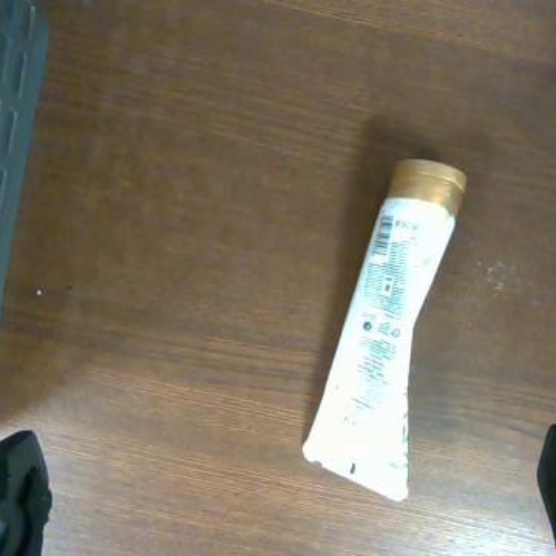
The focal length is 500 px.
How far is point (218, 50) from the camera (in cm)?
35.7
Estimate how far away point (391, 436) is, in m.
0.316
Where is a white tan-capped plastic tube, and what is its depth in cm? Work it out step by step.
Position in the image: (359, 434)
Endpoints: (353, 481), (414, 160)
Span in pixels = sqrt((414 - 353)**2 + (481 - 160)**2) = 327 px
Actual span ~ 21.1 cm
Distance = focal length * actual span / span in pixels = 500 * 21.1 / 327 = 32.3 cm
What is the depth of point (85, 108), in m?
0.354
